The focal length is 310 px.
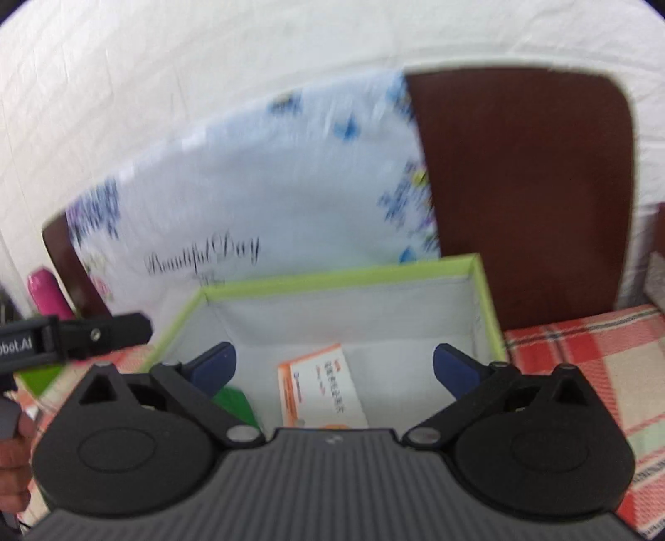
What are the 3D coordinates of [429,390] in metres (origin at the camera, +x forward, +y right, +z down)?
(0.230, 0.079, 0.098)

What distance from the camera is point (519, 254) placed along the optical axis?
23.4 cm

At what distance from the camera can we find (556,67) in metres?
0.155

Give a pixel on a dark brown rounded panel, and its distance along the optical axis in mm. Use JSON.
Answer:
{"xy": [524, 187], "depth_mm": 207}

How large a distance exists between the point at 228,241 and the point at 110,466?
10.41 inches

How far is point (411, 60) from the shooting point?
19.8cm

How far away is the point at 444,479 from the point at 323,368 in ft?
0.765

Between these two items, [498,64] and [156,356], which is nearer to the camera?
[498,64]

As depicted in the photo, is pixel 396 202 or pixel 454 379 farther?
pixel 396 202

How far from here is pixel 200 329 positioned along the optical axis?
11.90 inches

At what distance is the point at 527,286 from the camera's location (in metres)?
0.246

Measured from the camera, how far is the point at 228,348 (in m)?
0.119

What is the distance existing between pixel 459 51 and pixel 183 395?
27.2 centimetres

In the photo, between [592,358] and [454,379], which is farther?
[592,358]

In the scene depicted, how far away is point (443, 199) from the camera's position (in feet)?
0.749

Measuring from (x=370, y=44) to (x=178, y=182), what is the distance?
21.4 cm

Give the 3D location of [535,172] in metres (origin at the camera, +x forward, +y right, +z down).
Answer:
(0.198, 0.161, -0.077)

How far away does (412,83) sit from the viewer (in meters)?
0.191
